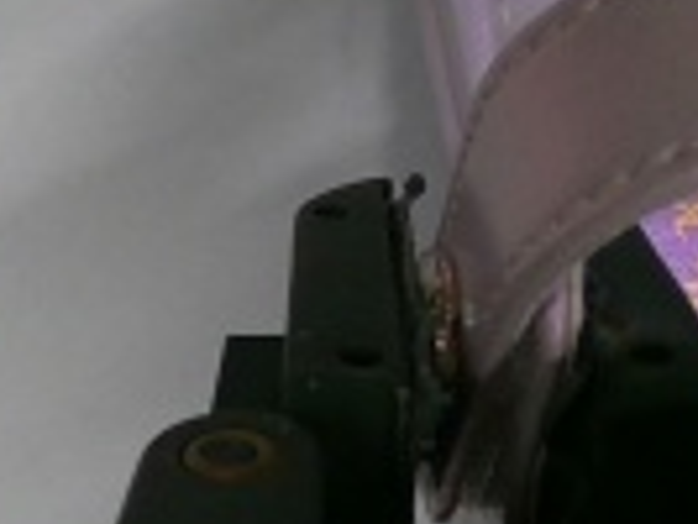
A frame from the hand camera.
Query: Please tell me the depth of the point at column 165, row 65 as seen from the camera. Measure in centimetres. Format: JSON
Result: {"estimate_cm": 13.0}
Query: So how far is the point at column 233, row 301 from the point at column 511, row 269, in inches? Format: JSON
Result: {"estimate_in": 2.6}
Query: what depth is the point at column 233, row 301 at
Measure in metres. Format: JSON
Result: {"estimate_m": 0.136}
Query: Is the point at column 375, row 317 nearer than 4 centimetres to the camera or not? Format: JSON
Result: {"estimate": false}
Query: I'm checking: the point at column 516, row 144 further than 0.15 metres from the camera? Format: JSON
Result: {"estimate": false}
